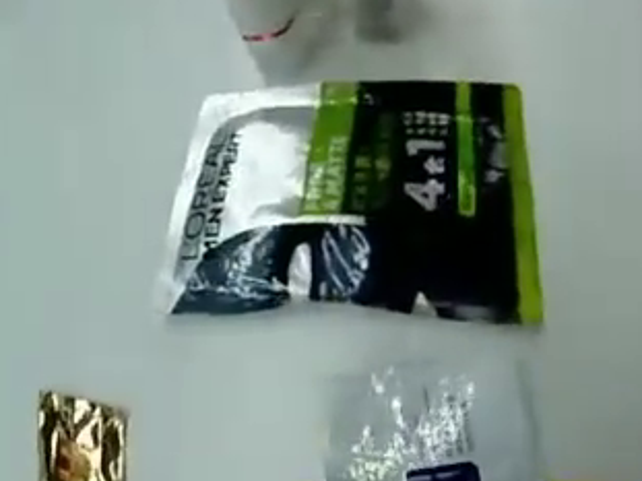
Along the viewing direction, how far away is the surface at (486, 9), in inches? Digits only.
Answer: 8.7
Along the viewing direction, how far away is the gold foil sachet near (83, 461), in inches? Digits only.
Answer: 6.4
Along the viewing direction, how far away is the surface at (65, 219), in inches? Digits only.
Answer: 8.6
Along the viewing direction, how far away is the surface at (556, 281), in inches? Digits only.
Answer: 6.0
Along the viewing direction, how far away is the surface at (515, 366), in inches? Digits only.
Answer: 5.6
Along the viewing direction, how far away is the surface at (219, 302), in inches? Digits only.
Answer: 6.9
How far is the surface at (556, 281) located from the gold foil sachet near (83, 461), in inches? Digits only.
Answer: 8.8
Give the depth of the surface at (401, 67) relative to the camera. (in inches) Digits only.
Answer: 8.2
